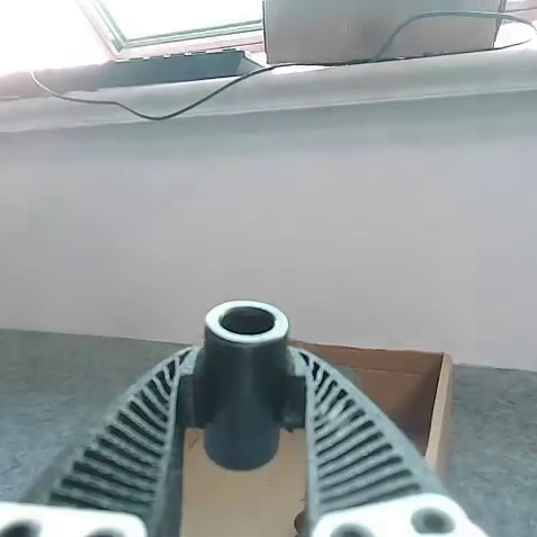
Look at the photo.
I'm curious how long the black sleeve seen at (243, 378) is. -> 3.9 cm
Hey, how wide's the black sleeve seen at (243, 378)? -> 2.2 cm
What distance is the black sleeve seen at (243, 378) from the camera at? -> 11.0 cm
